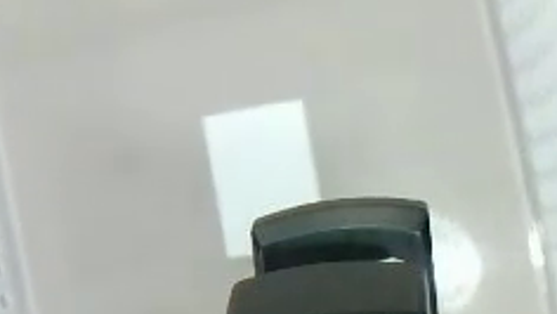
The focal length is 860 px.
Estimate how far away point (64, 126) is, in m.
0.30
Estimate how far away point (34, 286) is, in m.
0.30
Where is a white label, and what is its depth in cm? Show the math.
Position in the image: (263, 166)
Edges: (216, 187), (314, 170)
Apparent size = sqrt((314 - 216)^2 + (187 - 170)^2) = 99 px
True size: about 3.4 cm
Depth = focal length * true size / apparent size = 860 * 3.4 / 99 = 29.5 cm
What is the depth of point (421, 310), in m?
0.11
